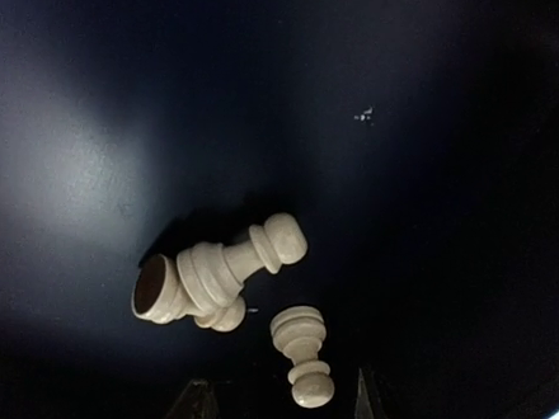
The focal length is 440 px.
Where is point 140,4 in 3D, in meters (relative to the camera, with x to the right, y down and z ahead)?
(-0.024, -0.034, 0.065)

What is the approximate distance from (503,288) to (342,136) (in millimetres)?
52

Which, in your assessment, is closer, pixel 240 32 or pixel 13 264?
pixel 240 32

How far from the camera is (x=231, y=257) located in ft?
0.309

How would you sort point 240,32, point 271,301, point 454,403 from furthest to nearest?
point 271,301 > point 454,403 > point 240,32

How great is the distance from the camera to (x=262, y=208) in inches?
3.86

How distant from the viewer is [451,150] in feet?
0.318

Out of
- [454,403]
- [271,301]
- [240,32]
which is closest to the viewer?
[240,32]

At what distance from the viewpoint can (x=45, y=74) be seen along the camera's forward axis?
0.069 meters

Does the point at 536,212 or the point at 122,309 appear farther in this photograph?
the point at 122,309

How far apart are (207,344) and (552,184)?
0.343 ft

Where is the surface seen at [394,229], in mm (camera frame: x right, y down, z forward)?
(30, 5, 110)

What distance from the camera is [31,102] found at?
0.235 feet

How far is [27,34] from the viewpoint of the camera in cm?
6.3

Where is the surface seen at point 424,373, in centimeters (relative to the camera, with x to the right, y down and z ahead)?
(3.7, 4.3, 10.3)

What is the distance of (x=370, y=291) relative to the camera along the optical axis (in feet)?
0.405

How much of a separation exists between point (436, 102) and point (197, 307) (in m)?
0.071

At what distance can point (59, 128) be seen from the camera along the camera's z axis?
0.076 m

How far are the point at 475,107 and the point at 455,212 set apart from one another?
0.098ft

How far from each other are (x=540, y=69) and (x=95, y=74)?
0.096 meters

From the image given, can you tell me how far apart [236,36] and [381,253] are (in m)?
0.069

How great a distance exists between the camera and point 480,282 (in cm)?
9.8

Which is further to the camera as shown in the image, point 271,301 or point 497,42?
point 271,301
